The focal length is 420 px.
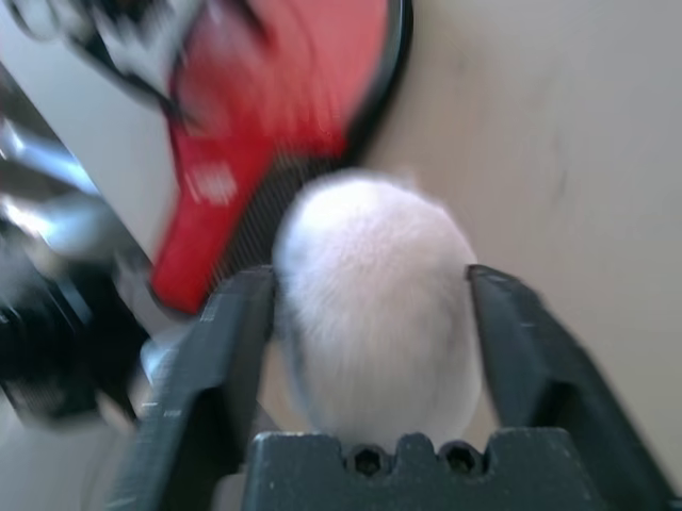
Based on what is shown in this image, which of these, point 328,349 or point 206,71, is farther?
point 206,71

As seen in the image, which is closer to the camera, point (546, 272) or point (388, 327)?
point (388, 327)

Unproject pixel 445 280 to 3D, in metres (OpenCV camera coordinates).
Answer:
(0.036, 0.008, 0.135)

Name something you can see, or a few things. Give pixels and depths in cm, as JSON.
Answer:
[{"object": "toy", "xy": [374, 320], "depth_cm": 12.5}]

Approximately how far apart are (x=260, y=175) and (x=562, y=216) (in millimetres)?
180

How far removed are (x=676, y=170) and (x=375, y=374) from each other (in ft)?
0.692

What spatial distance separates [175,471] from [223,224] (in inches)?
8.46

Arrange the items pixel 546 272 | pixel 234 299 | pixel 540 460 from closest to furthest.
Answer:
pixel 540 460 → pixel 234 299 → pixel 546 272

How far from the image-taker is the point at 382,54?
26.2 centimetres

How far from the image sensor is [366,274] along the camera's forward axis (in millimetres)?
128

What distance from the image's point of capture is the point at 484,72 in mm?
266

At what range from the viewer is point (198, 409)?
78 mm

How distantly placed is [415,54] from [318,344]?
0.231 metres

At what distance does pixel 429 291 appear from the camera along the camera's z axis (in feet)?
0.429

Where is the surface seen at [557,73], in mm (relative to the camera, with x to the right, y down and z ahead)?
(135, -110, 251)

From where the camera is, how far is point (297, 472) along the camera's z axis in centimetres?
6.1

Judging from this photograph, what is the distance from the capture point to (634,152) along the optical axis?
0.746ft

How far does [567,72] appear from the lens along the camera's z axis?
0.249 meters
